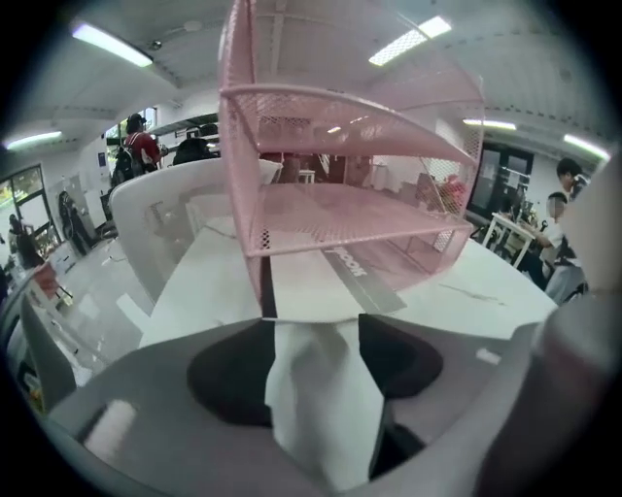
the depth at the surface at (427,292)? Report lengths in metres. Just the number. -> 0.156
need distance the surface at (427,292) to the surface at (196,152)
Report lengths in metres. Just the number. -> 1.371
Let me know the depth of the surface at (444,289). Report lengths in metres. Just the number. -> 0.159
